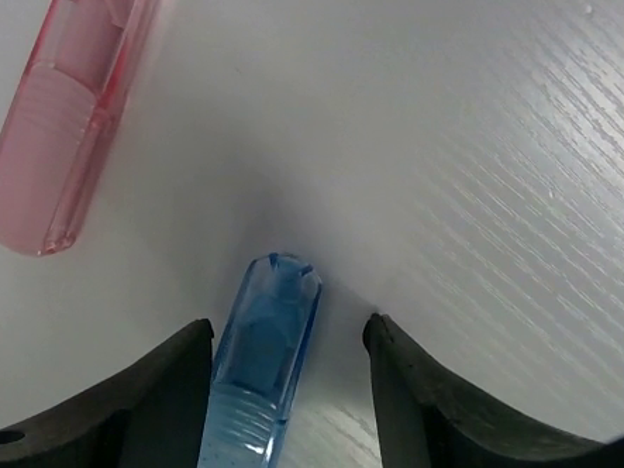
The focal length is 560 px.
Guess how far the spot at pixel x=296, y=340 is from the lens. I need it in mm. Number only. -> 142
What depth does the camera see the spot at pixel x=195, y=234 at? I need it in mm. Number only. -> 152
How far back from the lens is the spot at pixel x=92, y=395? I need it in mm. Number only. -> 91
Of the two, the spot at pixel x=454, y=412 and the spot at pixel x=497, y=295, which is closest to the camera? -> spot at pixel x=454, y=412
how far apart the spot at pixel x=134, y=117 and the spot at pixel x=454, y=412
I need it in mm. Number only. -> 111
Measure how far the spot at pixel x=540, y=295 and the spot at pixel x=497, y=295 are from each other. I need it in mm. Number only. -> 11
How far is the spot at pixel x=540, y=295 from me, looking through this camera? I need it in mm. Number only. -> 143
